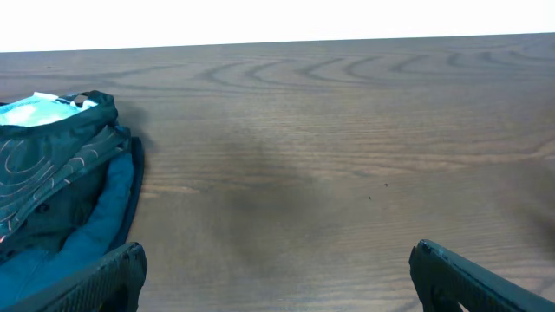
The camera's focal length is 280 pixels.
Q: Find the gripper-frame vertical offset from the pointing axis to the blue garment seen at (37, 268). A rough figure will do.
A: It's 16 centimetres down in the gripper's frame.
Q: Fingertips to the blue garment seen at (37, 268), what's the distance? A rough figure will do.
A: 33 centimetres, roughly.
